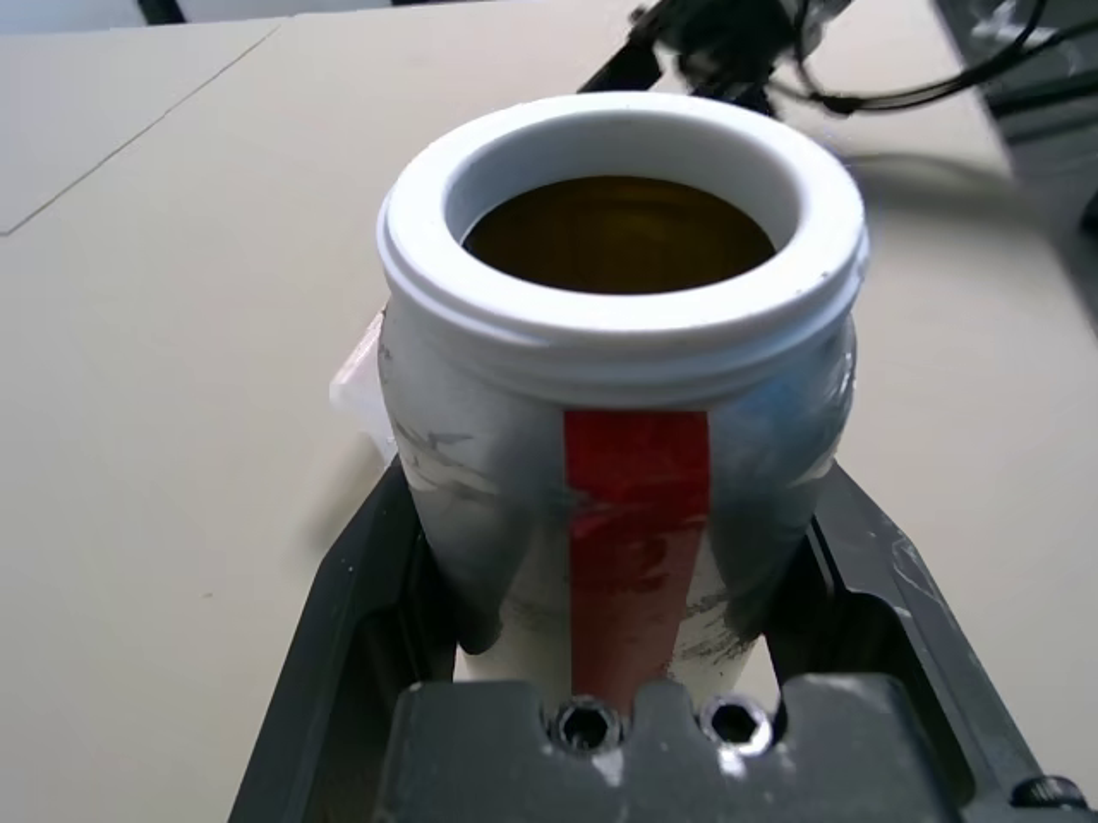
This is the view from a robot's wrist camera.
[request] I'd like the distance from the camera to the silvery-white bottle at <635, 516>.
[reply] 6.4cm.
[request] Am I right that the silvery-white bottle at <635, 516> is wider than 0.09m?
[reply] Nope.
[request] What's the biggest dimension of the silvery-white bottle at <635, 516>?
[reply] 7.7cm.
